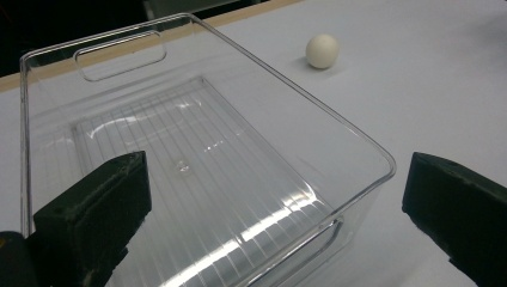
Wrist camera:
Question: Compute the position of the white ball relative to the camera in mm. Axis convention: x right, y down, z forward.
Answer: [83, -113, 310]

